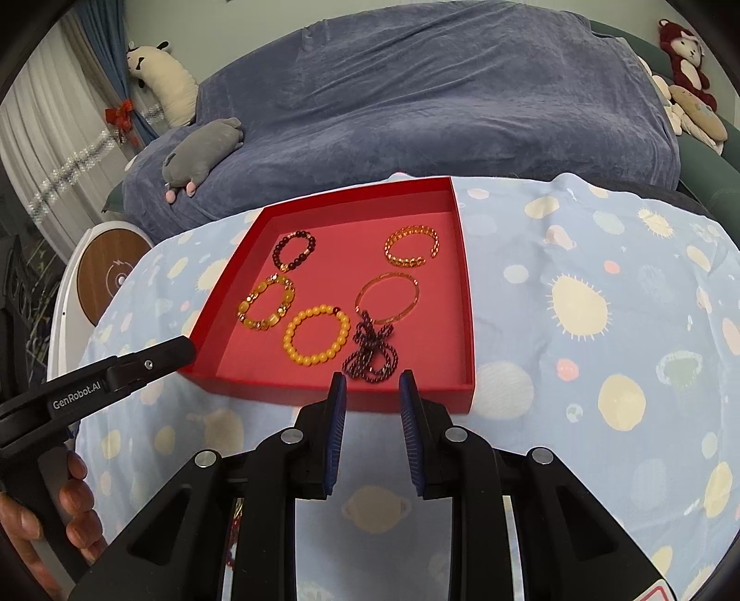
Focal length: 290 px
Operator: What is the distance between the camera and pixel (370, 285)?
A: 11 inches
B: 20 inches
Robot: A: 11 inches
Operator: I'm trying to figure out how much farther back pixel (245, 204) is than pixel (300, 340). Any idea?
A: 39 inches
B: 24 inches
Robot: B: 24 inches
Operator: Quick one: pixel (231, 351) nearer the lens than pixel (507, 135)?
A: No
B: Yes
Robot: B: Yes
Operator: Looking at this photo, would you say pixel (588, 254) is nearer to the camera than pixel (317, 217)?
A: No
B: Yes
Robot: B: Yes
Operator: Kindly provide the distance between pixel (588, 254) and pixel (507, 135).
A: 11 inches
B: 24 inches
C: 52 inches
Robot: B: 24 inches
